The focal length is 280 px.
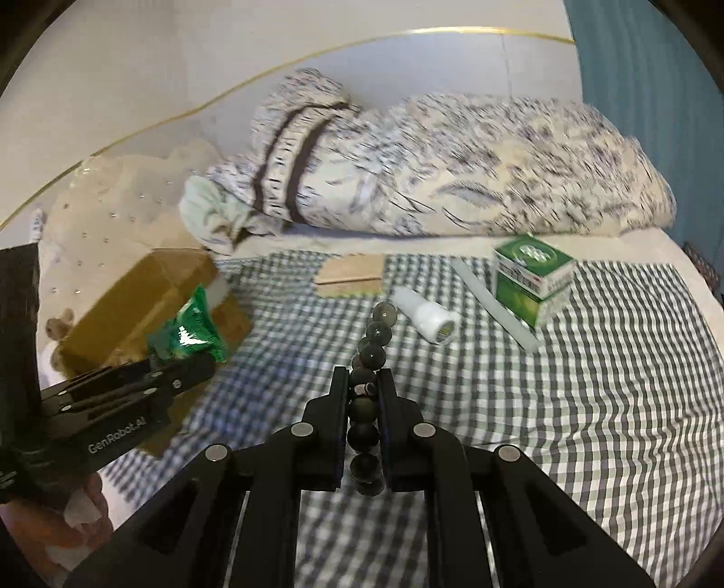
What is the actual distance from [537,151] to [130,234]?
158.4 centimetres

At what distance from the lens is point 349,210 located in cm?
51.5

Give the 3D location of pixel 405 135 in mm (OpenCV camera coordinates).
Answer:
(88, -345, 493)

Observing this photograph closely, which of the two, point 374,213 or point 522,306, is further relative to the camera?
point 374,213

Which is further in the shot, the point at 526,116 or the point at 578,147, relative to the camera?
the point at 526,116

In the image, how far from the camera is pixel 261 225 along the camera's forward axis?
694 millimetres

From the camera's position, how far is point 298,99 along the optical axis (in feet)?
2.20

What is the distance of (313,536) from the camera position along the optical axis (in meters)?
0.18

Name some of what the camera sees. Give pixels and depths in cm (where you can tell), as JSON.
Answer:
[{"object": "long white stick", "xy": [496, 308], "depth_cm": 34.5}, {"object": "green-and-white medicine box", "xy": [532, 281], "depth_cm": 27.8}, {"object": "white bottle", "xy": [426, 315], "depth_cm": 31.9}, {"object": "dark beaded bracelet", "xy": [369, 394]}, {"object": "flat tan carton", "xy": [351, 274], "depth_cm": 42.7}]

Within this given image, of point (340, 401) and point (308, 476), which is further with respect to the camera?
point (340, 401)

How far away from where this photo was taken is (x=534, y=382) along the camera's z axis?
25.5 centimetres

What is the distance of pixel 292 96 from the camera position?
69.3 centimetres

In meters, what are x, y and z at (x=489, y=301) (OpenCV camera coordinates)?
(0.177, -0.004, 0.359)

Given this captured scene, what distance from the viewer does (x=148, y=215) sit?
104.8 centimetres

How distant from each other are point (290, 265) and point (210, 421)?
34.1cm

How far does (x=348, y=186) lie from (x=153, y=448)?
53.5cm

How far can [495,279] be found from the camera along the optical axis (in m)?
0.35

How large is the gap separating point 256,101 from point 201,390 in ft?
4.89
